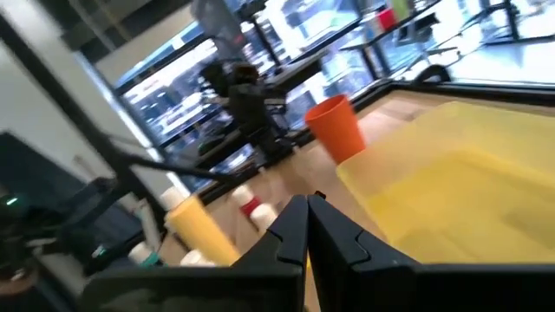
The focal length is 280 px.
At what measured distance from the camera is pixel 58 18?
2.99 metres

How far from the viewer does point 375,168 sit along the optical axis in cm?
40.4

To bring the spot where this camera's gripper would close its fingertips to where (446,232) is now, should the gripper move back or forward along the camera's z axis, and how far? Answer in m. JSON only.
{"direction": "forward", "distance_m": 0.182}

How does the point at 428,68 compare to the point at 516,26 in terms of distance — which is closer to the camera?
the point at 428,68

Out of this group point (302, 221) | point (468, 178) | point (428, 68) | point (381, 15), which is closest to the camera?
point (302, 221)

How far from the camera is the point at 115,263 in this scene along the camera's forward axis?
814 millimetres

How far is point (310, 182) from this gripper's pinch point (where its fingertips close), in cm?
45.5

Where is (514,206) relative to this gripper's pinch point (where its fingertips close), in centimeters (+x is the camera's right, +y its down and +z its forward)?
(21.7, 3.1, 16.5)

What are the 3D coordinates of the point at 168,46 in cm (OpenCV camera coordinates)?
(-140.2, -134.9, 341.1)

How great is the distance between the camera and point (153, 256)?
0.47 metres

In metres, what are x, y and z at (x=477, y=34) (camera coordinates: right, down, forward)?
(2.379, -1.507, 3.418)

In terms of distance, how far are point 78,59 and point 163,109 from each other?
1.02 meters

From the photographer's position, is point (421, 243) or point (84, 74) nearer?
point (421, 243)

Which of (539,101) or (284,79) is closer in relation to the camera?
(539,101)

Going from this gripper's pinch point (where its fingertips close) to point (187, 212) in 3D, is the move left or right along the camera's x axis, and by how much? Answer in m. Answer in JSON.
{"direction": "left", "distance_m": 0.141}

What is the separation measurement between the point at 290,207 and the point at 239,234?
469 millimetres

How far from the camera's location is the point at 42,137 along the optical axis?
3022 mm

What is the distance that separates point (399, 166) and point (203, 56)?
3.55m

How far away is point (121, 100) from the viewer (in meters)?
3.48

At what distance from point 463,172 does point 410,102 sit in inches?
12.51

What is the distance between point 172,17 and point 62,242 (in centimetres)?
328.2

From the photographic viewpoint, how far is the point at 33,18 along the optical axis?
2.91 meters

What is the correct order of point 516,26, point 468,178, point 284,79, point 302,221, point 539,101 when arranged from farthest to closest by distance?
1. point 516,26
2. point 284,79
3. point 539,101
4. point 468,178
5. point 302,221

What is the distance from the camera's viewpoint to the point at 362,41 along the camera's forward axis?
2.39 m

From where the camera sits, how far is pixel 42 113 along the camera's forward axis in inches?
119.28

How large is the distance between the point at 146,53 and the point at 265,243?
392.3 cm

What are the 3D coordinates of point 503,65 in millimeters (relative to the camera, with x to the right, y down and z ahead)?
(1993, -830, 2525)
